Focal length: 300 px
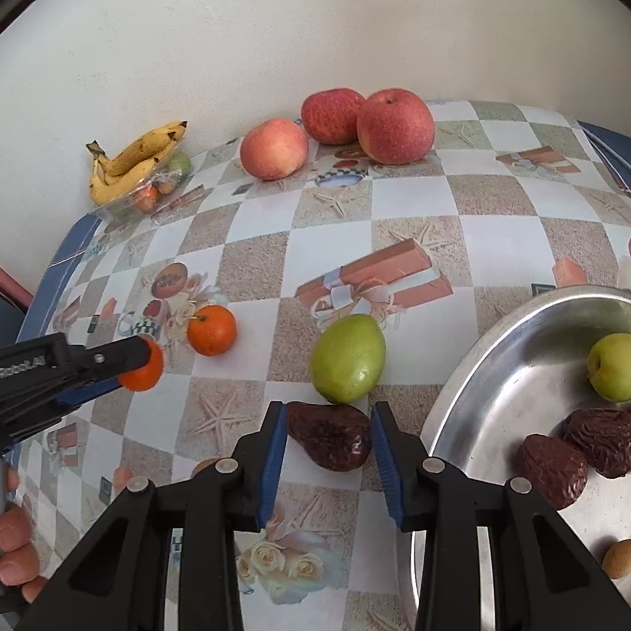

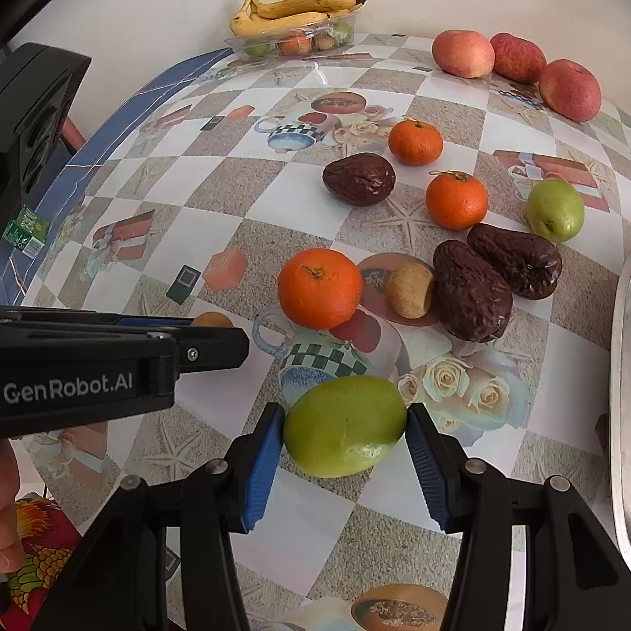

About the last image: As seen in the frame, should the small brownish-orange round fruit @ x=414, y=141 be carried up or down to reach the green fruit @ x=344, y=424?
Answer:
down
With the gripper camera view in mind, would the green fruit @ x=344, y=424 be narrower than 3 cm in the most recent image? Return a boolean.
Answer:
false
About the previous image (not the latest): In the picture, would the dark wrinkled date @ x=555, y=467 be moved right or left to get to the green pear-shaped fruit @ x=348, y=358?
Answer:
left
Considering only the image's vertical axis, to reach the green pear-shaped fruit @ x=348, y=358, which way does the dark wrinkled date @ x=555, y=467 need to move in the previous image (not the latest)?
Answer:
up
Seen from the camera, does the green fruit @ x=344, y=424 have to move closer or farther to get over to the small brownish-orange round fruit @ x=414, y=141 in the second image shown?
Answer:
farther
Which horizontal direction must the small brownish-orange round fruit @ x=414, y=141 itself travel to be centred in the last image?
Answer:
left
